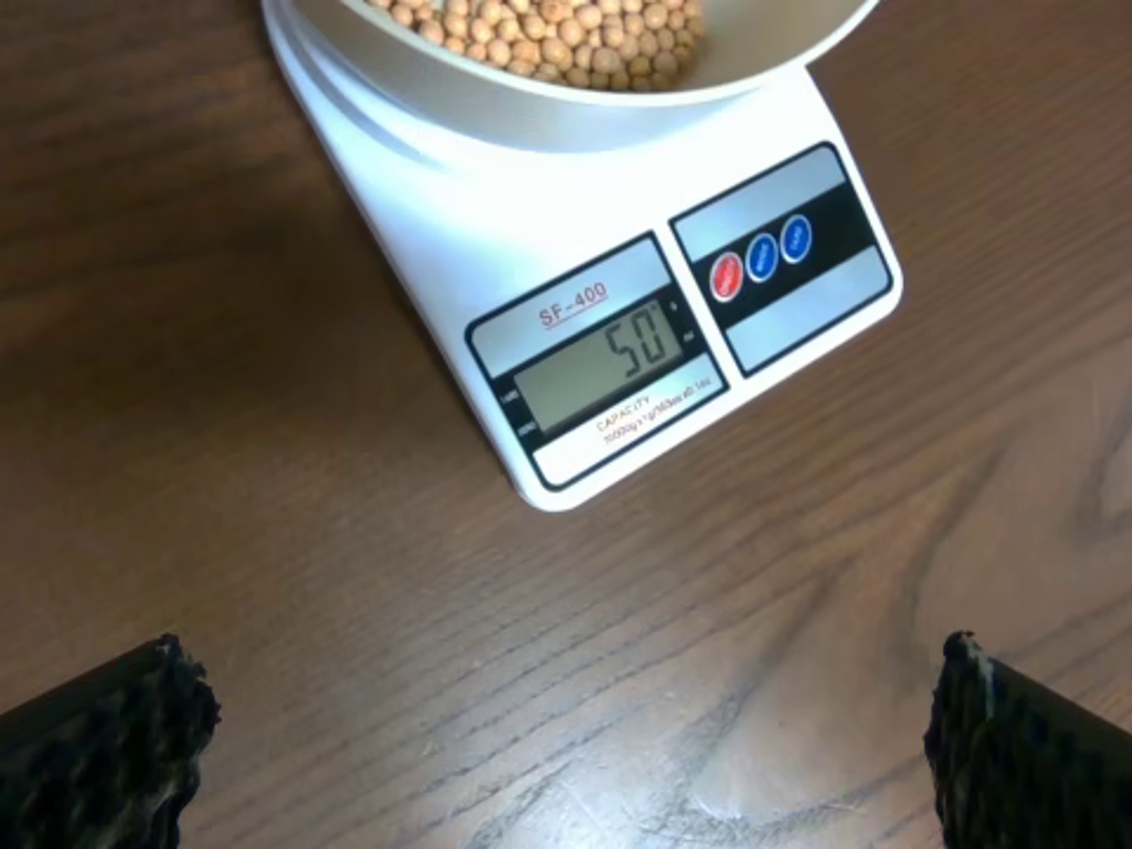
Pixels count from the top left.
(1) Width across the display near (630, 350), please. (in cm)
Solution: 1.9 cm
